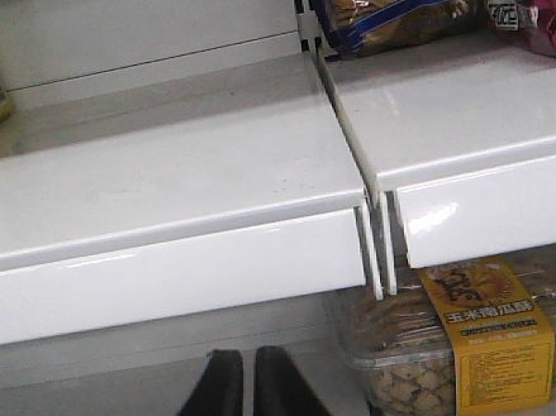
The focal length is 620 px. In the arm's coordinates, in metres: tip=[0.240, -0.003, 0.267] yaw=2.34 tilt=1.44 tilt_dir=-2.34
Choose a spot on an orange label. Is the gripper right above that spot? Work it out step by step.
Orange label: pixel (485, 334)
Spot straight below the gripper: below the picture
Error right in the picture ≈ 0.140 m
Error up in the picture ≈ 0.285 m
Picture right, in the arm's axes = (cos(yaw), sin(yaw)) = (cos(2.34), sin(2.34)) = (-0.696, 0.718)
Picture up, in the arm's axes = (-sin(yaw), cos(yaw)) = (-0.718, -0.696)
Move = error right × picture right + error up × picture up = 0.140 × (-0.696, 0.718) + 0.285 × (-0.718, -0.696) = (-0.302, -0.098) m
New position = tip + move = (0.240, -0.003) + (-0.302, -0.098) = (-0.062, -0.101) m
Length of the move = √((-0.302)² + (-0.098)²) = 0.318 m
Lined up (within 0.02 m)? 0.318 ≥ 0.02, so no
